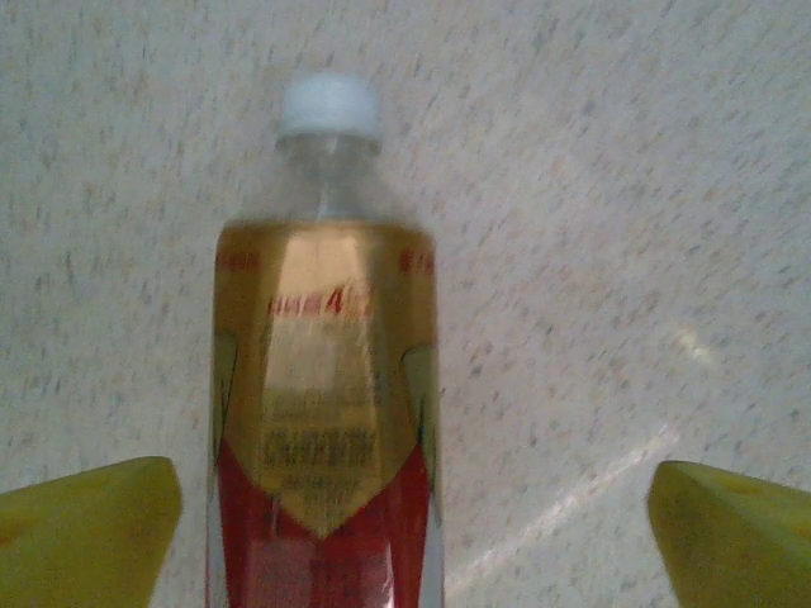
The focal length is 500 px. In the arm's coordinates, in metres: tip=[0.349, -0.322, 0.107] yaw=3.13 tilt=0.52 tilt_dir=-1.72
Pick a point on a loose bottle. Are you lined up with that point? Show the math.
Loose bottle: at (323, 405)
Where the gripper would land: (403, 445)
Error right in the picture ≈ -0.019 m
Error up in the picture ≈ 0.011 m
Picture right, in the arm's axes = (cos(yaw), sin(yaw)) = (cos(3.13), sin(3.13)) = (-1.000, 0.012)
Picture up, in the arm's axes = (-sin(yaw), cos(yaw)) = (-0.012, -1.000)
Move = error right × picture right + error up × picture up = -0.019 × (-1.000, 0.012) + 0.011 × (-0.012, -1.000) = (0.019, -0.011) m
Target = tip + move = (0.349, -0.322) + (0.019, -0.011) = (0.368, -0.333) m
Distance to move = √(0.019² + (-0.011)²) = 0.022 m
Lined up (within 0.02 m)? 0.022 ≥ 0.02, so no
